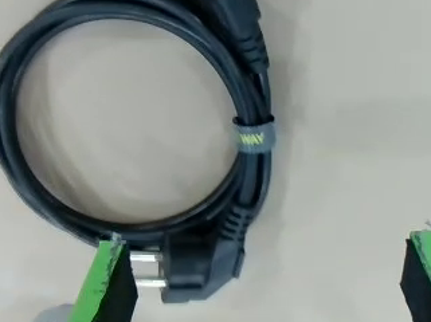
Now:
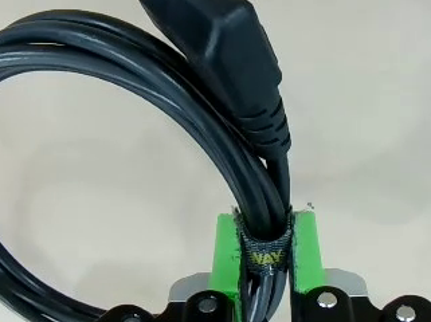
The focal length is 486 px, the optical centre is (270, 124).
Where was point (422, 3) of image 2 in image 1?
[377, 72]
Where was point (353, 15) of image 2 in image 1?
[300, 79]
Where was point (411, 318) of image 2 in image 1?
on the gripper
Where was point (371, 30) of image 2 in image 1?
[318, 96]
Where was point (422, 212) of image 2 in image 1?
[354, 284]
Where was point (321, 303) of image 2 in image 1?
on the gripper
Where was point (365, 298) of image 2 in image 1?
on the gripper
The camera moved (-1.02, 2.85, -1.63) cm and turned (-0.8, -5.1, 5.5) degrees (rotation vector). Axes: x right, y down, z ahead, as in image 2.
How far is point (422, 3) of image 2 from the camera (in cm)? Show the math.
Same point in image 1: (377, 72)
Lens distortion: too large to triangulate
Depth by eye ≈ 23.2 cm
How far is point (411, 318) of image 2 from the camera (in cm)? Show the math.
Same point in image 1: it moves with the camera, so can't triangulate
Depth by eye ≈ 9.7 cm
